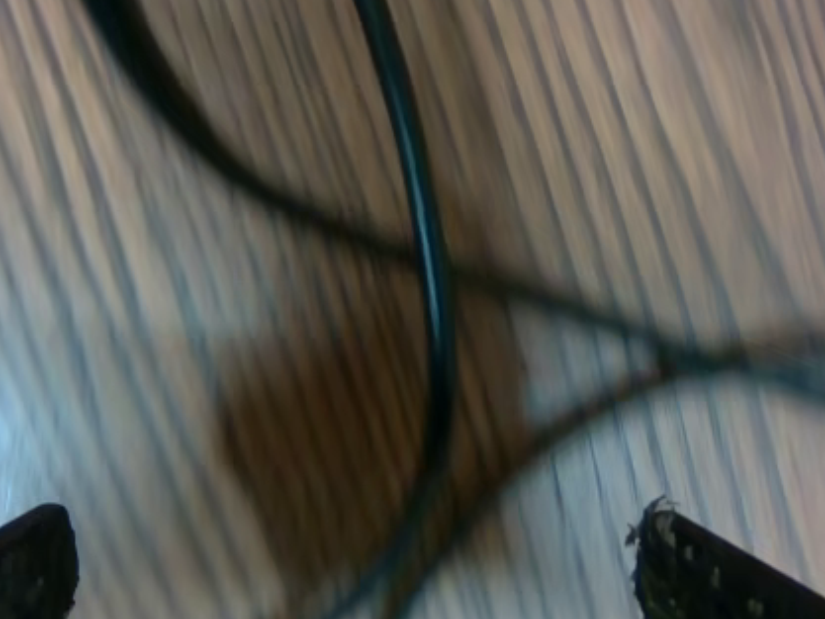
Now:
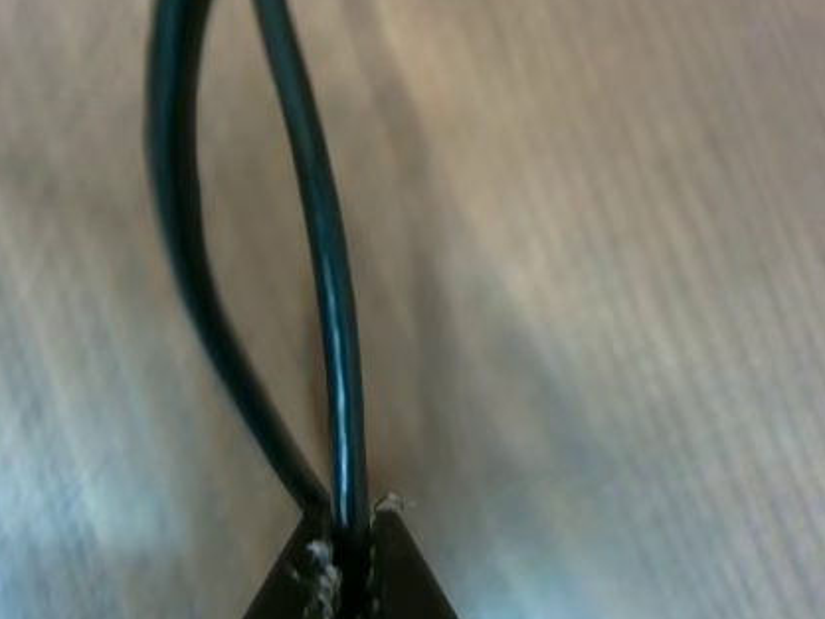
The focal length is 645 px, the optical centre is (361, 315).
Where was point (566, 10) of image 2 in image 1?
out of view
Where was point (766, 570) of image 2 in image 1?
out of view
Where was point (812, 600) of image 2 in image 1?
out of view
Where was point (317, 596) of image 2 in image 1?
on the gripper
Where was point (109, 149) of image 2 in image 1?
out of view
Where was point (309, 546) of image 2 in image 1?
on the gripper
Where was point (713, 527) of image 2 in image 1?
out of view
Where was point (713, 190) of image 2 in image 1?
out of view
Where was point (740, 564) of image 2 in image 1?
out of view
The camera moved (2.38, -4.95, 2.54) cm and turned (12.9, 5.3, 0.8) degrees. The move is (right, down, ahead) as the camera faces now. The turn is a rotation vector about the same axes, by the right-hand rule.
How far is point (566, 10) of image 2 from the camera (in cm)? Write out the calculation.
Same point in image 1: out of view, so can't triangulate
Estimated depth ≈ 12.8 cm
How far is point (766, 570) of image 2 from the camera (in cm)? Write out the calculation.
Same point in image 1: out of view, so can't triangulate
Estimated depth ≈ 11.9 cm
